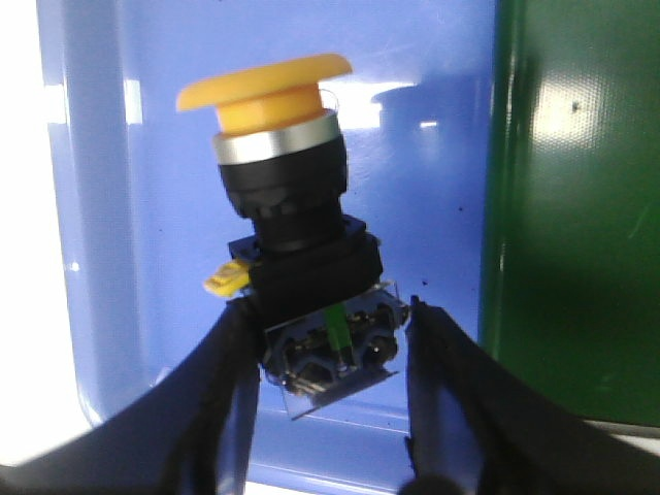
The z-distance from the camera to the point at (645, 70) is 0.15 metres.
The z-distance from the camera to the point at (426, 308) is 0.11 metres.
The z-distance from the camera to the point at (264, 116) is 0.10 metres.
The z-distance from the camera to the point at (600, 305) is 0.17 metres.
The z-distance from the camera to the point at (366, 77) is 0.24 metres.
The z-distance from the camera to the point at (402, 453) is 0.26 metres.
